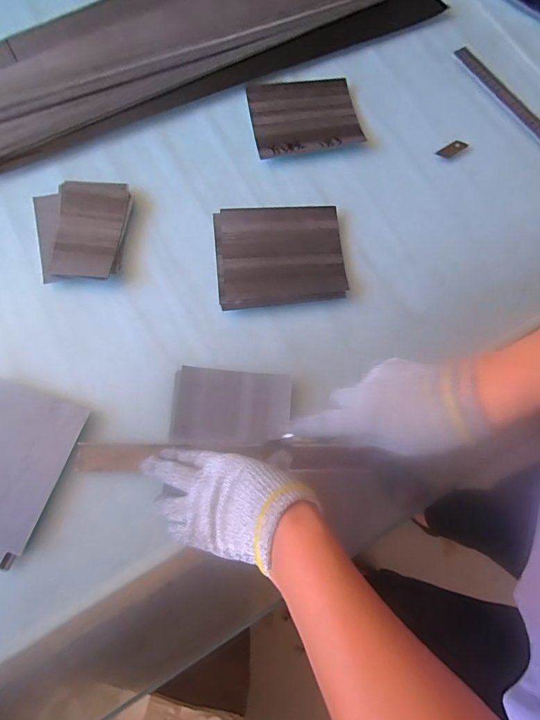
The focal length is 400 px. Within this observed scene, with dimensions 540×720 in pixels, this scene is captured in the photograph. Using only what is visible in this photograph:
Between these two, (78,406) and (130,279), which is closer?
(78,406)

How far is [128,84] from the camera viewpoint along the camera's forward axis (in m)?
0.55

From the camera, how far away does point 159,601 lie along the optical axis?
0.38 meters

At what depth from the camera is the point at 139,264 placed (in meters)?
0.48

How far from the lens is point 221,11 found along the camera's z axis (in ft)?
1.93

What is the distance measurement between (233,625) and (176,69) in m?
0.69

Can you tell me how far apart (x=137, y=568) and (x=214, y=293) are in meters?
0.30

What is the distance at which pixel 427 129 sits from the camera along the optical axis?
21.73 inches

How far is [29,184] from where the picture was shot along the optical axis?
0.51 metres

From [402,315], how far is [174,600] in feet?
1.26

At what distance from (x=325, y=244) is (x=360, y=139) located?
169 millimetres

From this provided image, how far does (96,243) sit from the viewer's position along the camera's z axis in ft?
1.54

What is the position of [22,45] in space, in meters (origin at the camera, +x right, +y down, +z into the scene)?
(-0.348, -0.443, 0.561)

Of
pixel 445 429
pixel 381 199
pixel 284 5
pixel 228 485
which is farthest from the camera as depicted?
pixel 284 5

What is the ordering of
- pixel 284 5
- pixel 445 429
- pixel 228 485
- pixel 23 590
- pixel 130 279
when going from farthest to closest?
pixel 284 5
pixel 130 279
pixel 23 590
pixel 228 485
pixel 445 429

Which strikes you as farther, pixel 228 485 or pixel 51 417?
pixel 51 417

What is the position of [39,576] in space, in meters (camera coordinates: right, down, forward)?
(-0.220, 0.207, 0.381)

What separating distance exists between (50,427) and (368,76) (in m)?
0.62

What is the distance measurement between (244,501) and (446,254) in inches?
15.45

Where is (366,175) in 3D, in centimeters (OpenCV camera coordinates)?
(12.7, -24.3, 52.5)

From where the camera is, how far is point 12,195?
505 mm

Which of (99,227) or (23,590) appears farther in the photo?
(99,227)

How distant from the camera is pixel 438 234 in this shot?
511 millimetres
